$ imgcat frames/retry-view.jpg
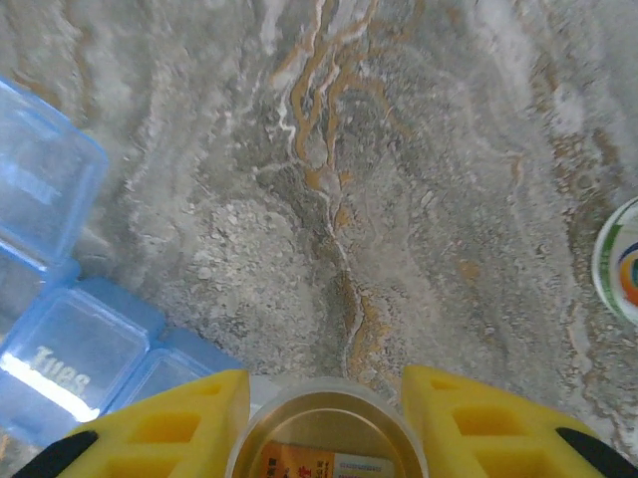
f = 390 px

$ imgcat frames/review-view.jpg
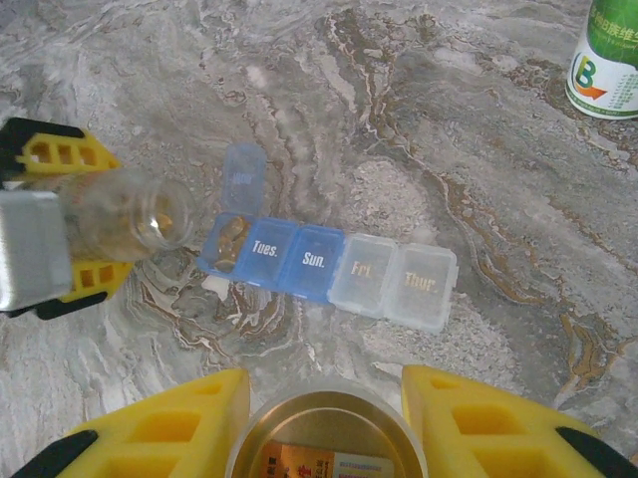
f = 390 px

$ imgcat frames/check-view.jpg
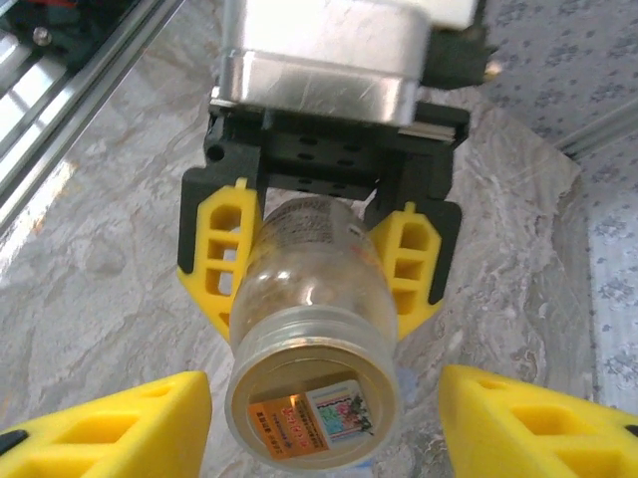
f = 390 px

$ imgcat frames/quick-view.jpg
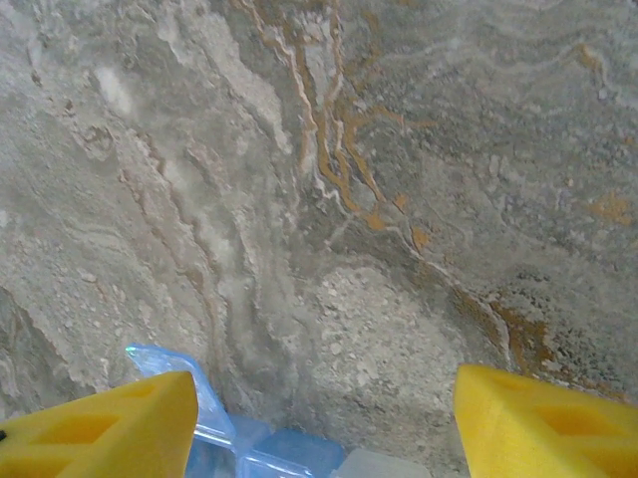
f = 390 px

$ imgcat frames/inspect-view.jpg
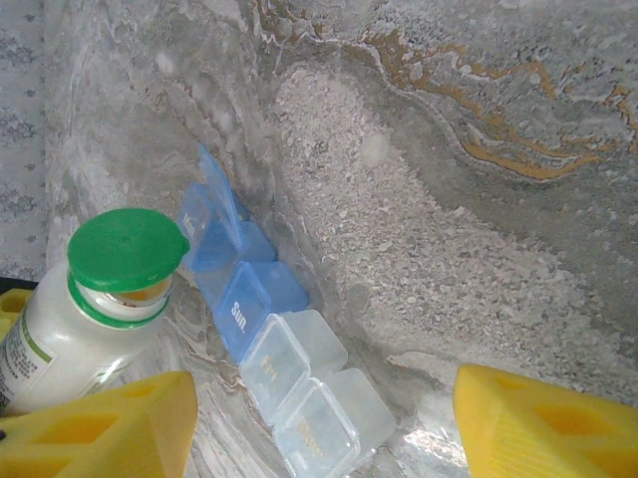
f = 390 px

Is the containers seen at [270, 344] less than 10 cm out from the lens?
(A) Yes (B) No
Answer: B
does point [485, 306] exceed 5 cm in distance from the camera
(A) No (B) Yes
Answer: B
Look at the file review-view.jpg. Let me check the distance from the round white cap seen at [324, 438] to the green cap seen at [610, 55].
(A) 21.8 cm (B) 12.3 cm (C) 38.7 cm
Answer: A
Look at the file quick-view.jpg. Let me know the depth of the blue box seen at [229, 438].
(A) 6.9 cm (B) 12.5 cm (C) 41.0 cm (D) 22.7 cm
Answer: B
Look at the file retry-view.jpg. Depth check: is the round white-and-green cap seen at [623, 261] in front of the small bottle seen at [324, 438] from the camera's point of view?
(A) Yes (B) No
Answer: B
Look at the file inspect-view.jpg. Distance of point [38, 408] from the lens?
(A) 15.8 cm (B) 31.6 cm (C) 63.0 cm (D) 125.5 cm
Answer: A
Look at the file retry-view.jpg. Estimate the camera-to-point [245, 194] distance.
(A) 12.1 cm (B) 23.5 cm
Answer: A
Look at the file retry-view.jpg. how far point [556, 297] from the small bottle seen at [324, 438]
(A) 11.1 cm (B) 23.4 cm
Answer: A
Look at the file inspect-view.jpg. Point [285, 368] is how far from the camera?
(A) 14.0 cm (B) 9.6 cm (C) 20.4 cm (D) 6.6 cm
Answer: A
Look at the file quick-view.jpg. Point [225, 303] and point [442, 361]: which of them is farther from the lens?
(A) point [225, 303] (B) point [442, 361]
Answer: A
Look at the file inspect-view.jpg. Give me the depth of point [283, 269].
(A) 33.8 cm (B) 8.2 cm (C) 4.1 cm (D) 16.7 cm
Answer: D
